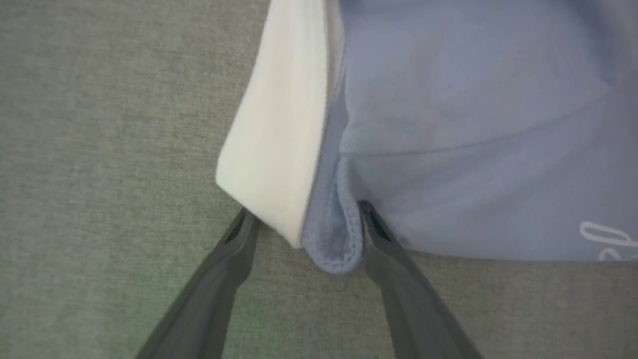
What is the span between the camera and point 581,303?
0.110 metres

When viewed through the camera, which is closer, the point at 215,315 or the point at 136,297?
the point at 215,315

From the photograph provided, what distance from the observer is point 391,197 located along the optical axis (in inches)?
3.84

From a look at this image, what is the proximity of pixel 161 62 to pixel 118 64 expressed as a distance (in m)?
0.016

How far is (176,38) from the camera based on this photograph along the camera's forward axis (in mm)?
96

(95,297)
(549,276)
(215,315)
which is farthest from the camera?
(549,276)

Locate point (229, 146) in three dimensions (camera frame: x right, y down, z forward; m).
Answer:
(-0.034, -0.017, 0.093)

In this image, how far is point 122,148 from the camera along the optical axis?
89 millimetres

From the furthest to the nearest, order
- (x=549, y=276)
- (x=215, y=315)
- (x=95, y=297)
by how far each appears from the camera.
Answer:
(x=549, y=276) → (x=95, y=297) → (x=215, y=315)

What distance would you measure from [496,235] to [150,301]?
137 millimetres

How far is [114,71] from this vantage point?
9.1 centimetres

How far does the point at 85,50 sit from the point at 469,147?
6.27 inches

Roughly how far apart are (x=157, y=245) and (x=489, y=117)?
141 mm

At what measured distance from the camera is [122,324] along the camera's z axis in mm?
85

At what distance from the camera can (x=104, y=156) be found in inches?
3.46

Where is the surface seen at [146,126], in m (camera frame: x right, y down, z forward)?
(-0.065, -0.024, 0.090)

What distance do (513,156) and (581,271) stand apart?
0.070 m

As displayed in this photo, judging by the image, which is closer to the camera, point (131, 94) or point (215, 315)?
point (215, 315)

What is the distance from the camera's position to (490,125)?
10.1 centimetres

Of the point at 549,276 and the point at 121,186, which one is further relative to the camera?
the point at 549,276

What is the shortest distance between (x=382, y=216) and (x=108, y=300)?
4.20 inches

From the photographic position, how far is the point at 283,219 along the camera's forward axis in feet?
0.297

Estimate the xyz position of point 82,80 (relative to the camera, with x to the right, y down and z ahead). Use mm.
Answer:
(-92, -43, 89)
